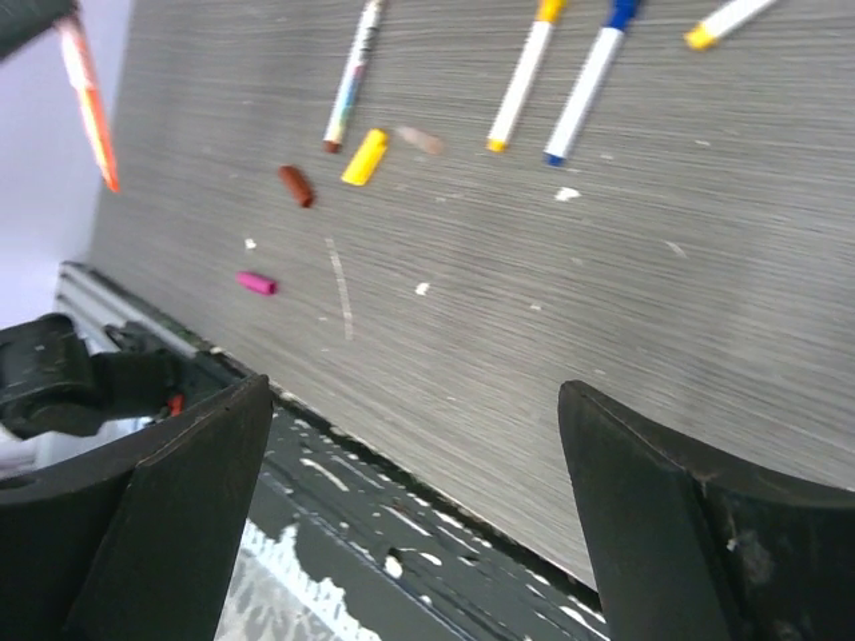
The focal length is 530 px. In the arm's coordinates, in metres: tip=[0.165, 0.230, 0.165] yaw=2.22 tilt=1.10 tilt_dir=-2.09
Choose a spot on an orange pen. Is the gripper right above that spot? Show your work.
Orange pen: at (75, 47)
Where the gripper would land: (596, 381)
Error right in the picture ≈ -0.152 m
Error up in the picture ≈ 0.144 m
Picture right, in the arm's axes = (cos(yaw), sin(yaw)) = (cos(2.22), sin(2.22)) = (-0.605, 0.797)
Picture up, in the arm's axes = (-sin(yaw), cos(yaw)) = (-0.797, -0.605)
Move = error right × picture right + error up × picture up = -0.152 × (-0.605, 0.797) + 0.144 × (-0.797, -0.605) = (-0.023, -0.208) m
Goal = tip + move = (0.165, 0.230) + (-0.023, -0.208) = (0.142, 0.022) m
Distance to move = √((-0.023)² + (-0.208)²) = 0.209 m
Lined up (within 0.02 m)? 0.209 ≥ 0.02, so no
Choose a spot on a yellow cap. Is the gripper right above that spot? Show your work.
Yellow cap: at (372, 147)
Where the gripper would land: (596, 381)
Error right in the picture ≈ -0.142 m
Error up in the picture ≈ 0.158 m
Picture right, in the arm's axes = (cos(yaw), sin(yaw)) = (cos(2.22), sin(2.22)) = (-0.605, 0.797)
Picture up, in the arm's axes = (-sin(yaw), cos(yaw)) = (-0.797, -0.605)
Move = error right × picture right + error up × picture up = -0.142 × (-0.605, 0.797) + 0.158 × (-0.797, -0.605) = (-0.040, -0.209) m
Goal = tip + move = (0.165, 0.230) + (-0.040, -0.209) = (0.125, 0.021) m
Distance to move = √((-0.040)² + (-0.209)²) = 0.213 m
Lined up (within 0.02 m)? 0.213 ≥ 0.02, so no
